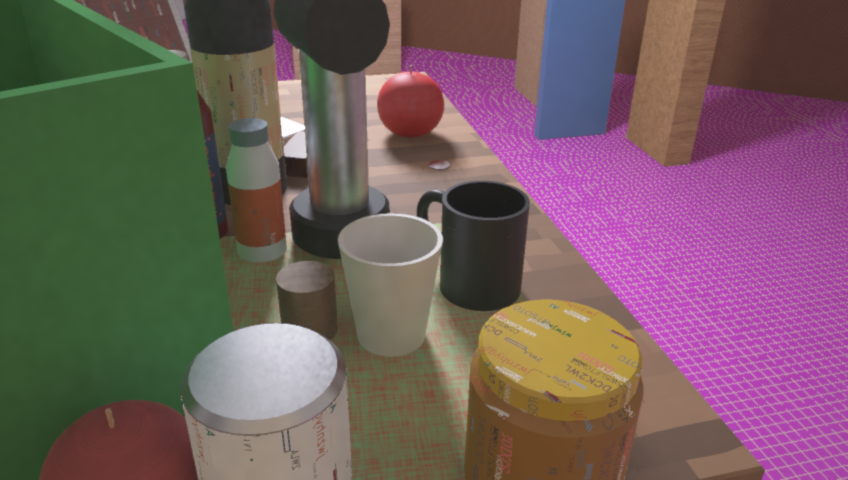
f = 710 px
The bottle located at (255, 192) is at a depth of 57.3 centimetres.
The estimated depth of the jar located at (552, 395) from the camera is 32.7 centimetres.
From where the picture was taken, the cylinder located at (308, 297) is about 48.7 centimetres away.
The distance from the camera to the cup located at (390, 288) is 46.2 centimetres.
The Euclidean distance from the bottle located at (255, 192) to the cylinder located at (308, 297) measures 12.9 centimetres.
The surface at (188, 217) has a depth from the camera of 38.7 centimetres.
